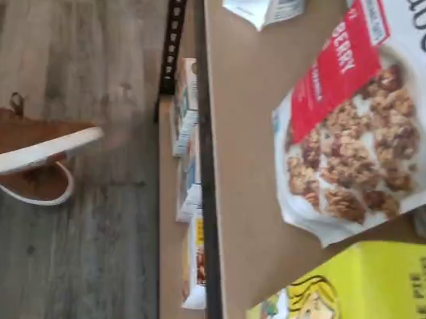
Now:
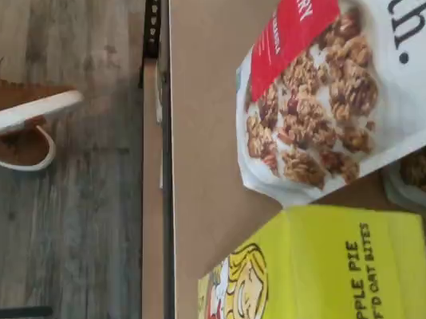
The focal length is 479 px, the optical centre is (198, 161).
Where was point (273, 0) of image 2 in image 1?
[302, 48]
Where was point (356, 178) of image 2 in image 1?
[396, 214]
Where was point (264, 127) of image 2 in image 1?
[307, 167]
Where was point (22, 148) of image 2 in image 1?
[42, 183]
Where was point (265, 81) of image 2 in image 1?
[307, 125]
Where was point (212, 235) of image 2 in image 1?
[257, 268]
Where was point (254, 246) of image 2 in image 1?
[319, 278]
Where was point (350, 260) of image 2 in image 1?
[414, 289]
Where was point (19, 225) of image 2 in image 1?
[38, 258]
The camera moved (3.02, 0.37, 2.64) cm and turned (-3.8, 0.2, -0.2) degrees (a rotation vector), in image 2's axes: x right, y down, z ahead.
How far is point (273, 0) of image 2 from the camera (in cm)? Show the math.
Same point in image 1: (302, 48)
Lens distortion: small
Corrected for the turn = (302, 48) rotated by (3.8, -0.2, 0.2) degrees = (303, 14)
Disparity in x = 303 - 273 = 30 px
Pixels from centre = 303 - 198 = 105 px
Depth = (focal length * move right - pixels from centre * move ahead) / disparity = (479 * 3.02 - 105 * 2.64) / 30 = (1446.58 - 277.2) / 30 = 1169.38 / 30 = 39.0 cm
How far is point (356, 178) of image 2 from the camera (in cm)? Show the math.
Same point in image 1: (396, 214)
Lens distortion: small
Corrected for the turn = (396, 214) rotated by (3.8, -0.2, 0.2) degrees = (393, 183)
Disparity in x = 393 - 356 = 37 px
Pixels from centre = 393 - 198 = 195 px
Depth = (focal length * move right - pixels from centre * move ahead) / disparity = (479 * 3.02 - 195 * 2.64) / 37 = (1446.58 - 514.8) / 37 = 931.78 / 37 = 25.2 cm
